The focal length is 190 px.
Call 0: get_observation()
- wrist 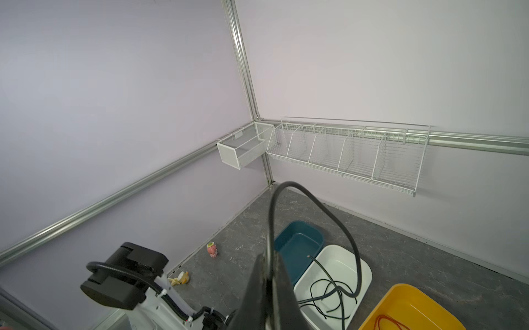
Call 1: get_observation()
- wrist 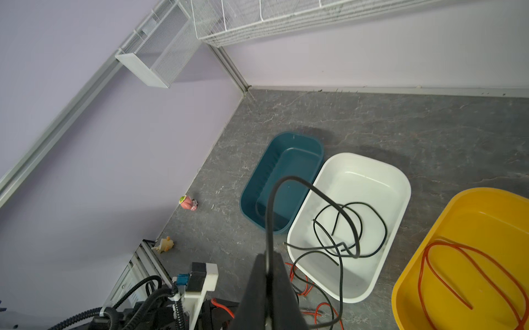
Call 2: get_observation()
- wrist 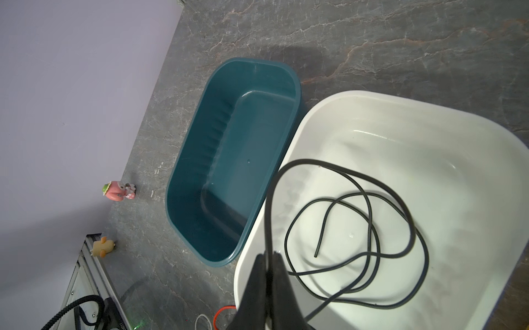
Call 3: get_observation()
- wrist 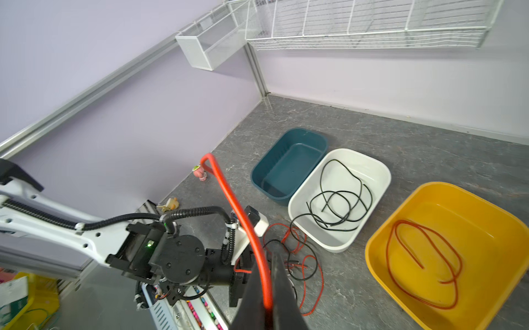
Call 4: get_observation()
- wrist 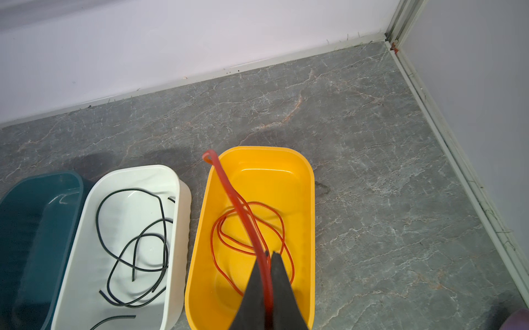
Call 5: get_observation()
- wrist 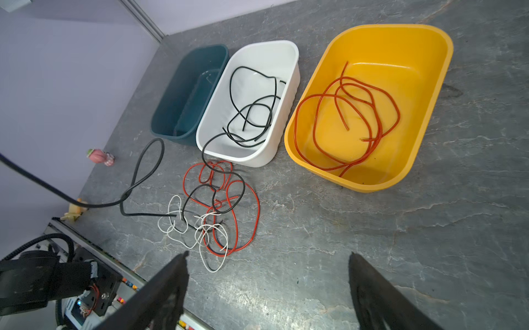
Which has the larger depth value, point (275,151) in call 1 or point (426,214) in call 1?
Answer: Point (275,151) in call 1
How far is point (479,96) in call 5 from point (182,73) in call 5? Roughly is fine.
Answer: ~23 in
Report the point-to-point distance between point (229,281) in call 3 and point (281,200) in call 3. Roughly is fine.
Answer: ~9 in
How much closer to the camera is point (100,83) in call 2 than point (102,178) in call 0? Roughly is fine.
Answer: 6 in
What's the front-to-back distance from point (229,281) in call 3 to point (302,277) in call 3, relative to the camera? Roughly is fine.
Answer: ~4 in
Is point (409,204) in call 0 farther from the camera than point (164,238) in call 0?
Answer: No
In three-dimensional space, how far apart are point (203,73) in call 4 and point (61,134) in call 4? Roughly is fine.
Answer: ~15 in
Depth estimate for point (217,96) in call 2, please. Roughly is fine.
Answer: ~12 in
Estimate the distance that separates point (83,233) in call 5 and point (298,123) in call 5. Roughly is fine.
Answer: ~25 in
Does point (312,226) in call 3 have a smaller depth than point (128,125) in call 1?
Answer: Yes
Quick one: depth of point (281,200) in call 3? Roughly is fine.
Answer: ~19 in
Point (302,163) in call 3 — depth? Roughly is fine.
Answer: ~24 in
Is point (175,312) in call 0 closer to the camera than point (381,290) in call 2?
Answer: No
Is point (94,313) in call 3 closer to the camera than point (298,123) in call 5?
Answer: No
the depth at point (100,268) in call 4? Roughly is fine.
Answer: ~12 in
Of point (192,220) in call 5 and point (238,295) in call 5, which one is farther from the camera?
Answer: Point (192,220) in call 5
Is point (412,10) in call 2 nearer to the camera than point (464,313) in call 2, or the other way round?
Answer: Point (464,313) in call 2
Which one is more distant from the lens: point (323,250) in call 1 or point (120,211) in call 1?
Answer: Point (120,211) in call 1
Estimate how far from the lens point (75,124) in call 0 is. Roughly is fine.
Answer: ~22 in
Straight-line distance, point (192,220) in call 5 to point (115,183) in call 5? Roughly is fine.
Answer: ~13 in
